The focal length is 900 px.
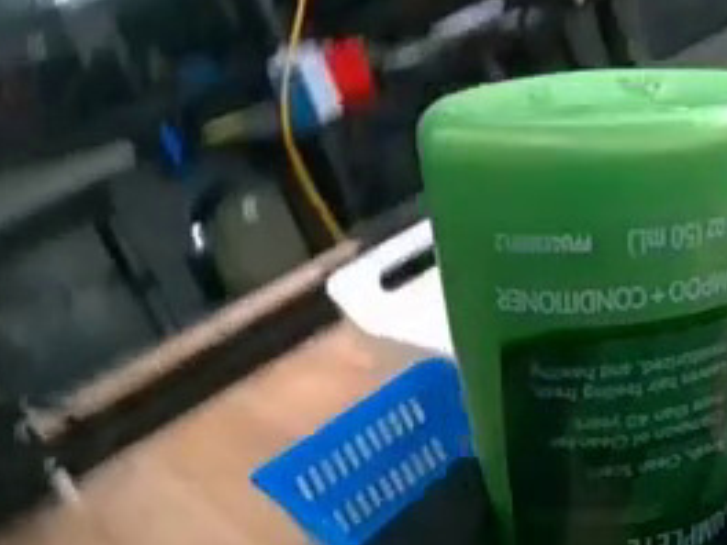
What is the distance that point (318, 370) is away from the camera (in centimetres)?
67.8

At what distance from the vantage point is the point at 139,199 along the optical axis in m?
3.599

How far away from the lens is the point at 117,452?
67.3 centimetres

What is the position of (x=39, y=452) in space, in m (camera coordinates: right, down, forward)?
(-0.215, 0.125, 0.649)

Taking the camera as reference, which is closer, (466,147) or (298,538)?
(466,147)

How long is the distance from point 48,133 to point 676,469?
3561mm

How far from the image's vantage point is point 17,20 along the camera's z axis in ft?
11.138

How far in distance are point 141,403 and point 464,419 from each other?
31.7 cm

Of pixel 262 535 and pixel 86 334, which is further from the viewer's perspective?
pixel 86 334

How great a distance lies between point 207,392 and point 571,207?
653mm

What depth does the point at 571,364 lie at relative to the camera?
0.269 ft

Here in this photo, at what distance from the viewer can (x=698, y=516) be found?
87 mm

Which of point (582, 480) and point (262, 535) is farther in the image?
point (262, 535)

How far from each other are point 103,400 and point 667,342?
0.686m

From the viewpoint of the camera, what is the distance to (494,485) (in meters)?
0.092

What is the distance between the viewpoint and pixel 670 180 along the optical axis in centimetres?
7.4

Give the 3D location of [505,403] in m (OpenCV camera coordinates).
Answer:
(0.014, 0.013, 0.087)

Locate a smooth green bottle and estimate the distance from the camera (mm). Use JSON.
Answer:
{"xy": [618, 392], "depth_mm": 81}
